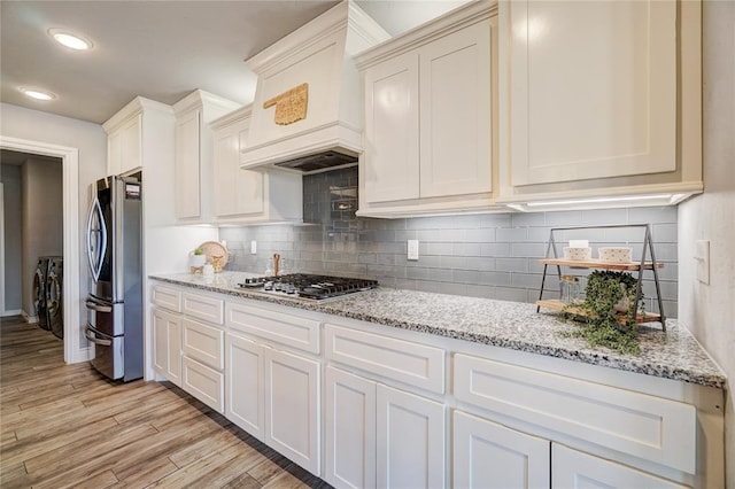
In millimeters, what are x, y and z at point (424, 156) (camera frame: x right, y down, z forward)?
(272, -420, 1615)

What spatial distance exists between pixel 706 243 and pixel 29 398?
4152 millimetres

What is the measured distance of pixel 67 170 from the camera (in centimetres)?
332

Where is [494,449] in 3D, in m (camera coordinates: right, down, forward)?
(0.42, 0.67, 1.11)

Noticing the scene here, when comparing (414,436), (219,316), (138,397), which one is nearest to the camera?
(414,436)

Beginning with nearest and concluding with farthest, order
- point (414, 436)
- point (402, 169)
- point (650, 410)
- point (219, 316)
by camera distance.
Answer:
point (650, 410) < point (414, 436) < point (402, 169) < point (219, 316)

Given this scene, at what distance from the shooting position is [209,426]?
2.24 m

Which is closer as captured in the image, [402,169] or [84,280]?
[402,169]

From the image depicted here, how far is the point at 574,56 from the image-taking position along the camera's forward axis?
1163 mm

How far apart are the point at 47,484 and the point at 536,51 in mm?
3016

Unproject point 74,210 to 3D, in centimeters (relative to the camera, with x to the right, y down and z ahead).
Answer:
(-289, -33, 333)

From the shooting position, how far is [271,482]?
1723 mm

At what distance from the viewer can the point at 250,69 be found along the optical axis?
7.70 feet

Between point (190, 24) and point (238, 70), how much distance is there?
1.75 feet

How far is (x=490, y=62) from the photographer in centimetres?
142

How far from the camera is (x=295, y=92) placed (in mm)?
1992

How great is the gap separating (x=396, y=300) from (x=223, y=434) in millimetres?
1463

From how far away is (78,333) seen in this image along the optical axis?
134 inches

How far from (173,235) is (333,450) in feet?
8.36

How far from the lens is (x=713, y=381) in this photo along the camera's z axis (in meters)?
0.80

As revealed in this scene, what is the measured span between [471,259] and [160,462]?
2057 millimetres

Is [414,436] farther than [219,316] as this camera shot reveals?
No

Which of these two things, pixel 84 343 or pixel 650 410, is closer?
pixel 650 410
